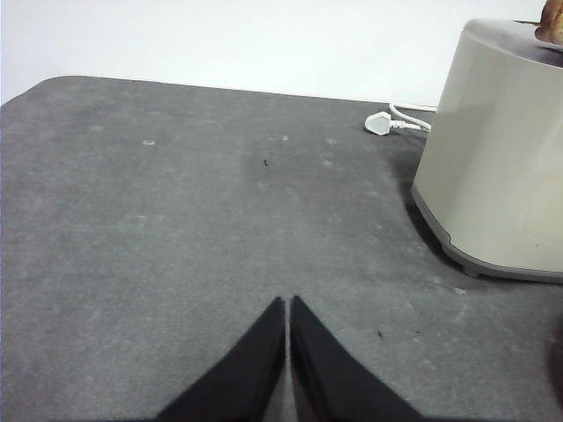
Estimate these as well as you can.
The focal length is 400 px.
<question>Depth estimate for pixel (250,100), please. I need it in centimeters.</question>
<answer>Roughly 66.9 centimeters</answer>
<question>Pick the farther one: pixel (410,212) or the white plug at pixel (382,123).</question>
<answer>The white plug at pixel (382,123)</answer>
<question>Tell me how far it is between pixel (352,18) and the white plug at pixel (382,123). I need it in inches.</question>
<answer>Roughly 8.0 inches</answer>
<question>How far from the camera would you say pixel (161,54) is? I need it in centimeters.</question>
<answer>Roughly 66.4 centimeters</answer>
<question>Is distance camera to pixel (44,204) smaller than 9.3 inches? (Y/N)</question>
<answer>N</answer>
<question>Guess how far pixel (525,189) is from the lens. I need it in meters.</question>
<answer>Roughly 0.281 meters</answer>
